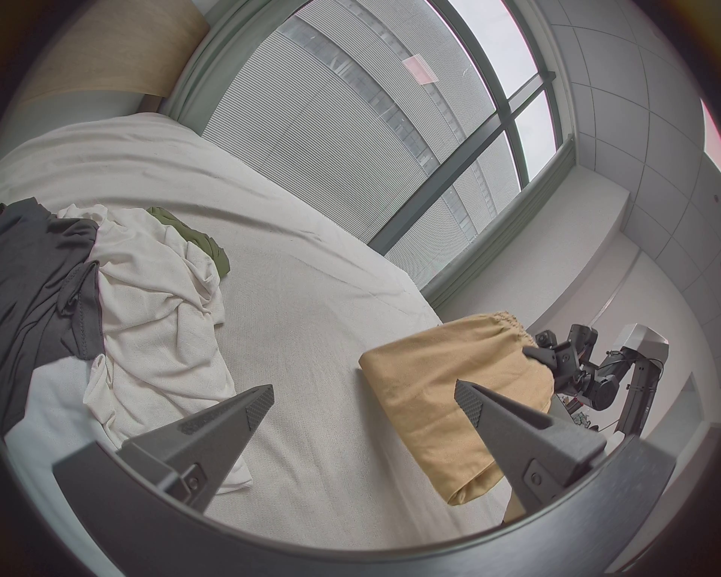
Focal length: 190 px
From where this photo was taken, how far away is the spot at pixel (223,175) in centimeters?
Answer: About 48.6 cm.
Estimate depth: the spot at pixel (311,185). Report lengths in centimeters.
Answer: About 107.5 cm.
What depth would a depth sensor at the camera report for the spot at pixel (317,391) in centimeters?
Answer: About 25.1 cm.
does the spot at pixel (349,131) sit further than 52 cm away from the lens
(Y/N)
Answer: Y.
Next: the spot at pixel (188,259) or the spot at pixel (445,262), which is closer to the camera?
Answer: The spot at pixel (188,259).
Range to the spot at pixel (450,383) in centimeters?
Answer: About 22.5 cm.
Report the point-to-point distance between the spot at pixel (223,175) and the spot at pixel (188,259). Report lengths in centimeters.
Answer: About 49.5 cm.
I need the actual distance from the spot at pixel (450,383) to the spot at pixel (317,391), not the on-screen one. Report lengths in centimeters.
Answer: About 18.1 cm.
